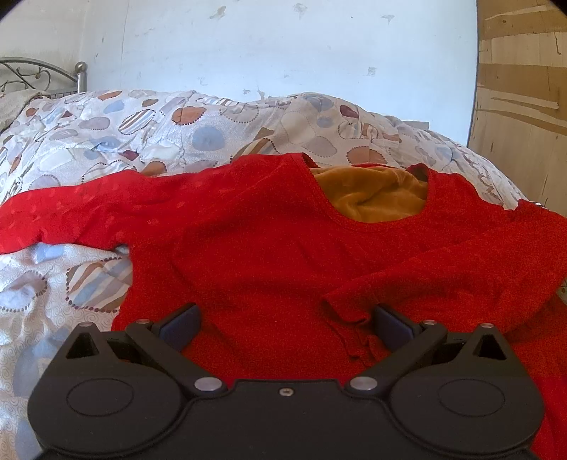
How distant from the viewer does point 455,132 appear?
113.6 centimetres

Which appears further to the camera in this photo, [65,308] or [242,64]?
[242,64]

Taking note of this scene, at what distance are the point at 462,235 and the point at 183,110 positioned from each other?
44.3 centimetres

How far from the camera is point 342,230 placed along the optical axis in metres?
0.206

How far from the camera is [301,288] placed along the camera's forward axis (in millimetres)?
153

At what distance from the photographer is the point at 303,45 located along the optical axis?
100.9 centimetres

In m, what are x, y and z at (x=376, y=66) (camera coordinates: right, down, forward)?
(0.436, -0.871, 1.029)

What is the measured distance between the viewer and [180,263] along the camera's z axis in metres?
0.160

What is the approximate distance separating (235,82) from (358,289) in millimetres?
1322

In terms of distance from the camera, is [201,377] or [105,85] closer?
[201,377]

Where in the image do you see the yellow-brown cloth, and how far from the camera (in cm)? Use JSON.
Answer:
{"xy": [372, 195], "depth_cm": 25.0}

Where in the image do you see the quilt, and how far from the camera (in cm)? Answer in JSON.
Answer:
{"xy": [170, 131], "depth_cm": 36.4}

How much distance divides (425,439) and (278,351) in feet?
0.310

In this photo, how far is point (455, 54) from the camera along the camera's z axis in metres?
0.910

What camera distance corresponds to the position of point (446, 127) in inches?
44.64

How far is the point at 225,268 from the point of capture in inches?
6.35

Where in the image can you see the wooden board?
(524,106)

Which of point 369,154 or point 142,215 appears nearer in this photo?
point 142,215

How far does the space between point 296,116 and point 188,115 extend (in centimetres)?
18.3

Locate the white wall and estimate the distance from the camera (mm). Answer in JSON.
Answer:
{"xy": [284, 46], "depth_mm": 1019}

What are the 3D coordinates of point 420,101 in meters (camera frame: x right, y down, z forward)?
(0.682, -0.734, 1.085)
